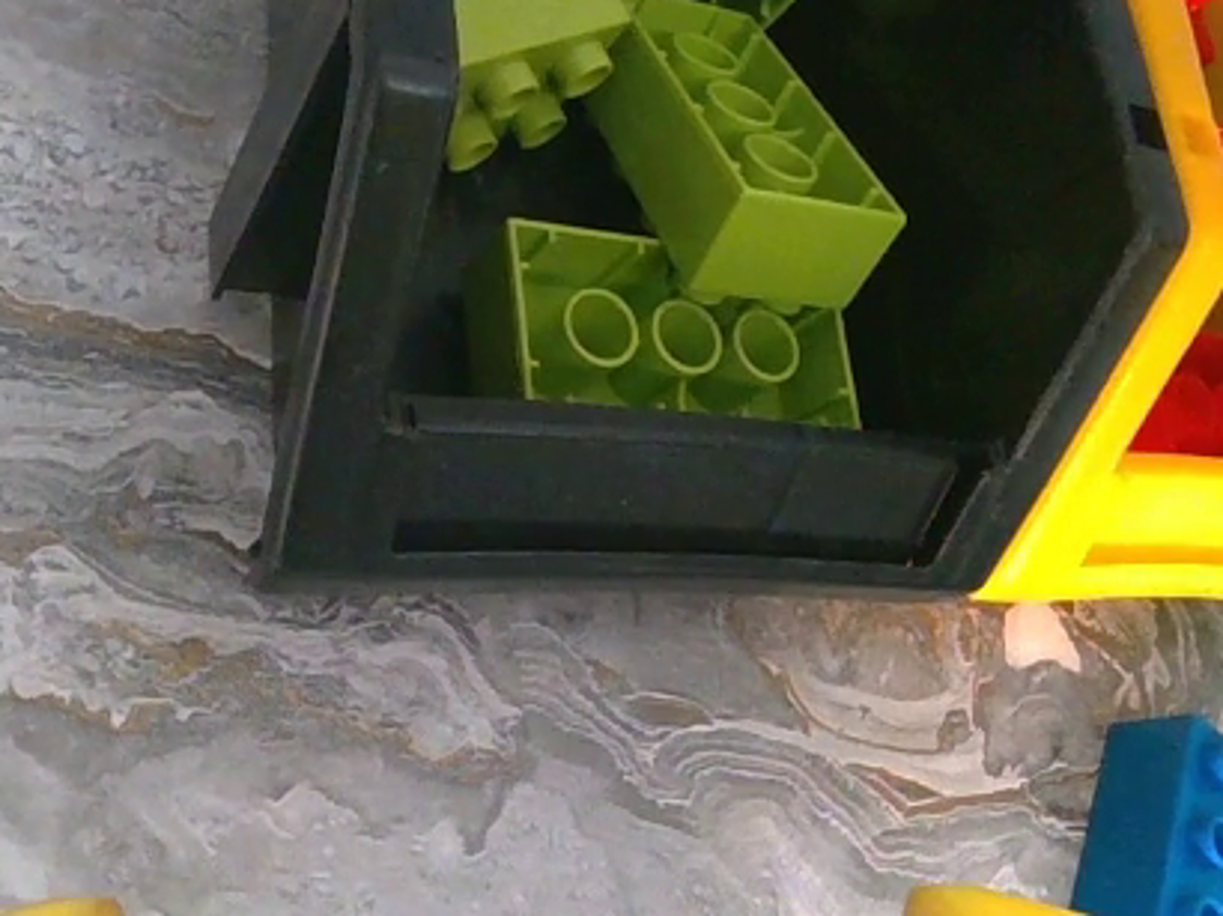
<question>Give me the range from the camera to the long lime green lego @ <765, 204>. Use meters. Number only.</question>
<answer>0.174</answer>
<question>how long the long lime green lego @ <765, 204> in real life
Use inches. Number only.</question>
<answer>2.2</answer>
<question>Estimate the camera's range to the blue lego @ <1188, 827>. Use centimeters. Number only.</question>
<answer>21.8</answer>
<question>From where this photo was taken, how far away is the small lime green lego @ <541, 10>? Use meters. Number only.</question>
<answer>0.181</answer>
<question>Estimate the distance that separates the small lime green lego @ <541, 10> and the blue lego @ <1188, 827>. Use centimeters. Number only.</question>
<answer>18.8</answer>
